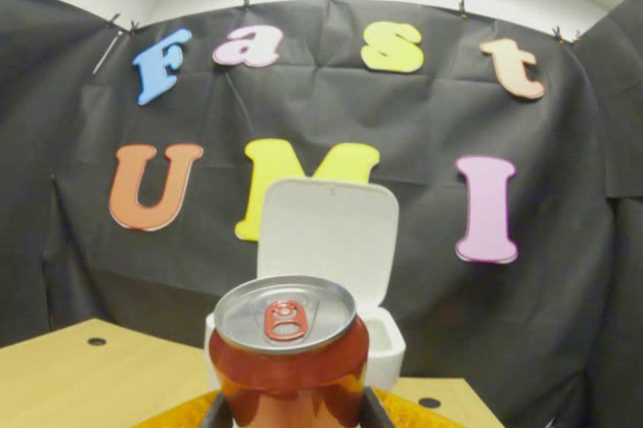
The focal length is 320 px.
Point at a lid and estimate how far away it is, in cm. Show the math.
Position in the image: (329, 219)
Endpoints: (260, 231), (393, 250)
Apparent size = sqrt((393 - 260)^2 + (250 - 231)^2) = 134 px
Actual size: about 19.0 cm
Depth = focal length * actual size / apparent size = 320 * 19.0 / 134 = 45.4 cm
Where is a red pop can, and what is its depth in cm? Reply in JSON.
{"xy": [289, 336], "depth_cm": 10.4}
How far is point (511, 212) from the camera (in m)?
0.649
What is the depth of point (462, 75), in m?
0.686
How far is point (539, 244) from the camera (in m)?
0.644
